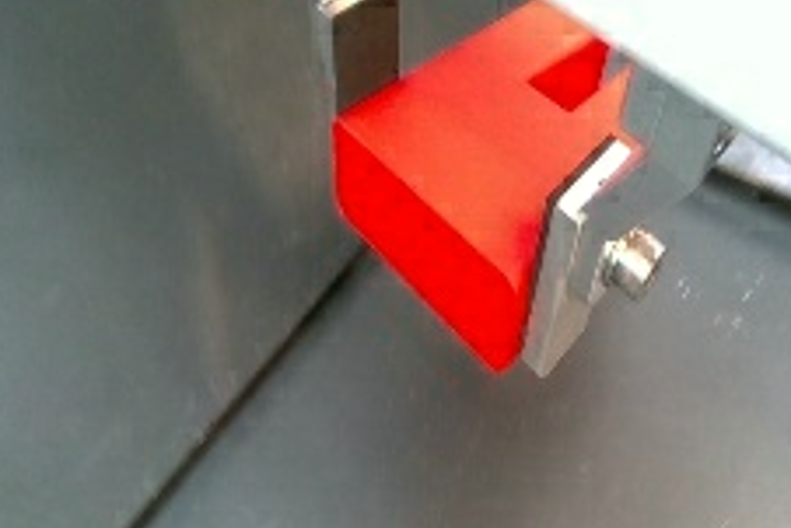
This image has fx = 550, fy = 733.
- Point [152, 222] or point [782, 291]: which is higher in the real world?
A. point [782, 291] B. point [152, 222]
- B.
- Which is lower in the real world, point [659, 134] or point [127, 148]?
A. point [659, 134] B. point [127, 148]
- B.
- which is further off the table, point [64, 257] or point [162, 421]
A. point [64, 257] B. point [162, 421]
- A.
